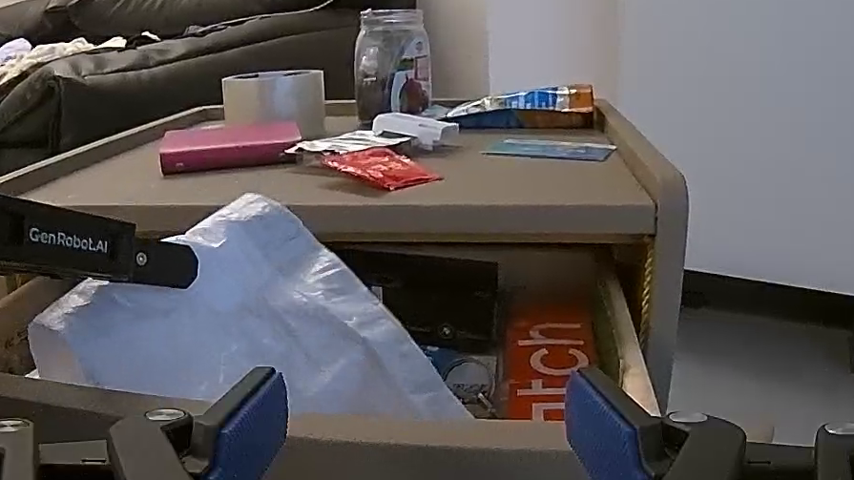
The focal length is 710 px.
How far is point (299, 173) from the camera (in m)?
0.463
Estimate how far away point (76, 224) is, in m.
0.192
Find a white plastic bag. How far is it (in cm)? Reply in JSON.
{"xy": [272, 298], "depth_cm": 28.6}
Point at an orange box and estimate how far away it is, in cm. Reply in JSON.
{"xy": [548, 341], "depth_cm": 39.7}
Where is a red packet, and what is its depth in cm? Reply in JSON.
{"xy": [384, 168], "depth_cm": 42.3}
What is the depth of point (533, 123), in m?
0.596
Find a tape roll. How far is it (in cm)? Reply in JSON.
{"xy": [261, 95], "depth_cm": 58.7}
